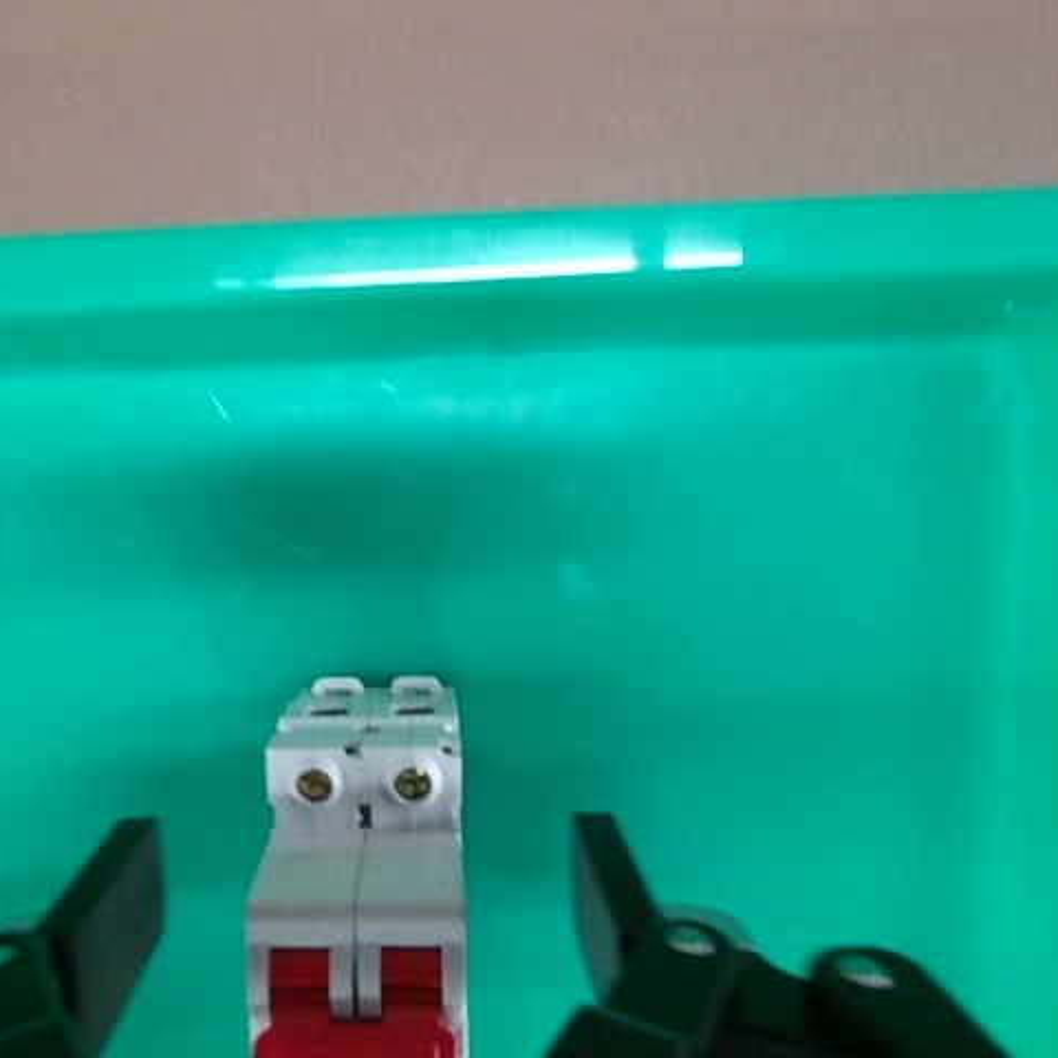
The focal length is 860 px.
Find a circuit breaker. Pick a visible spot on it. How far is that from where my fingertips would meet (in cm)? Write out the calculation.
Where the fingertips would meet: pixel (365, 843), depth ~ 16.4 cm
Circuit breaker: pixel (366, 871), depth ~ 14.3 cm
Ahead = object depth - fingertip depth = 14.3 - 16.4 = -2.1 cm
Right of the fingertips ~ 0.2 cm
Down from the fingertips ~ -0.3 cm
Distance = sqrt(ahead**2 + right**2 + down**2) = sqrt((-2.1)**2 + 0.2**2 + (-0.3)**2) = 2.1 cm
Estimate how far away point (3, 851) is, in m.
0.203
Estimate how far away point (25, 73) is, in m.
0.177
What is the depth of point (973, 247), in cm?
15.2
